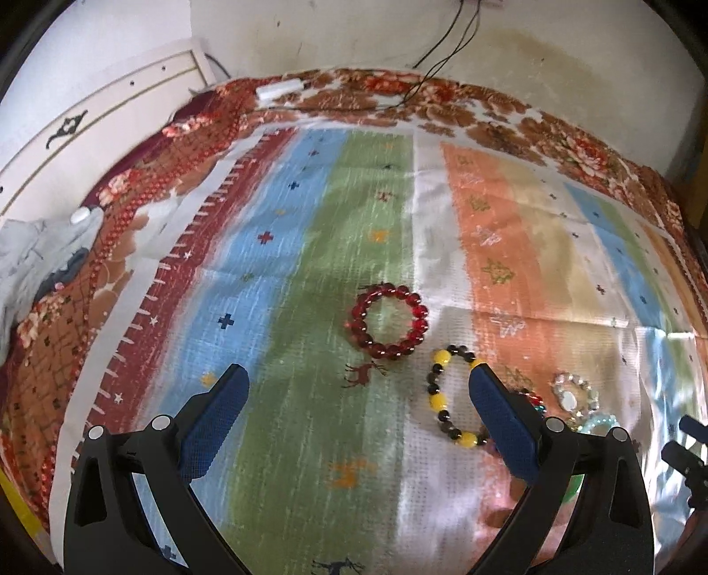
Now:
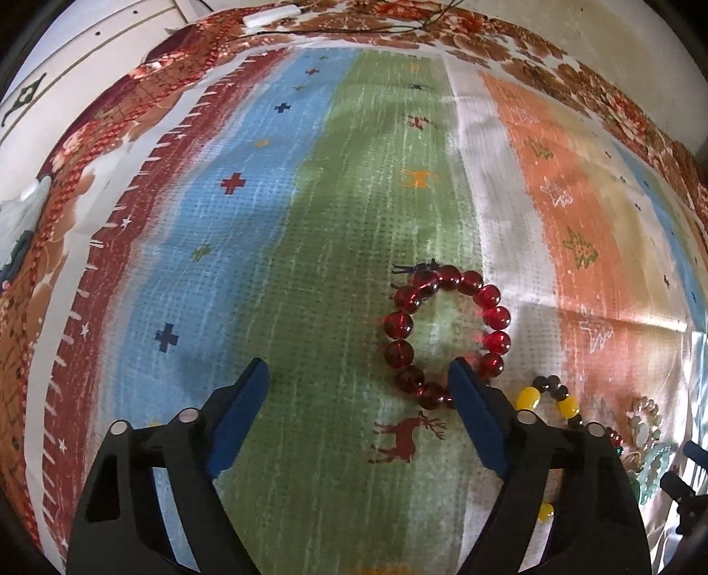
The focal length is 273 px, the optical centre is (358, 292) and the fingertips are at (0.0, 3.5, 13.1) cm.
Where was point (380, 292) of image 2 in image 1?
[351, 298]
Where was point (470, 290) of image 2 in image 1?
[402, 296]
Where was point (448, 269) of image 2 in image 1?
[387, 285]
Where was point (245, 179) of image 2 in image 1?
[273, 236]
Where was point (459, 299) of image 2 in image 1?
[396, 302]
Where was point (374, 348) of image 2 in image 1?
[346, 325]
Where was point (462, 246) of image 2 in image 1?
[401, 274]
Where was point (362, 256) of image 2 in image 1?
[342, 281]
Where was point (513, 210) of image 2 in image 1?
[443, 251]
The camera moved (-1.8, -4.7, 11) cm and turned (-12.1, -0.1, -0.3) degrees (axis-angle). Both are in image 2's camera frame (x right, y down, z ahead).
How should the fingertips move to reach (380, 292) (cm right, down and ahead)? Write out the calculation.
Same point in image 1: (351, 298)
Lens distortion: small
Corrected for the turn = (351, 298) rotated by (12.1, 0.1, 0.3) degrees = (351, 240)
Parallax in y = 240 - 292 = -52 px
Pixels from centre = 240 - 292 = -52 px
Depth = (focal length × move down - pixels from centre × move ahead) / parallax = (273 × (-4.7) - (-52) × 11) / (-52) = (-1283.1 - (-572)) / (-52) = -711.1 / (-52) = 13.7 cm
Right of the camera = (x - centre x) × depth / focal length = (380 - 358) × 13.7 / 273 = 1.1 cm
Down from the camera = (y - centre y) × depth / focal length = (292 - 292) × 13.7 / 273 = 0.0 cm
From the fingertips = (right, down, depth) - fingertips = (1.1, 0.0, 13.7) - (0.0, 3.5, 13.1) = (1.1, -3.5, 0.6) cm
Between the fingers? no
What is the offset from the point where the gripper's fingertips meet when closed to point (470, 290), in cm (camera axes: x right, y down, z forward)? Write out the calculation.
Same point in image 1: (402, 296)
Lens distortion: too large to triangulate
Estimated depth ≈ 13.6 cm
Right of the camera ≈ 5.9 cm
Down from the camera ≈ -0.1 cm
From the fingertips = (right, down, depth) - fingertips = (5.9, -0.1, 13.6) - (0.0, 3.5, 13.1) = (5.9, -3.6, 0.5) cm
Between the fingers? no
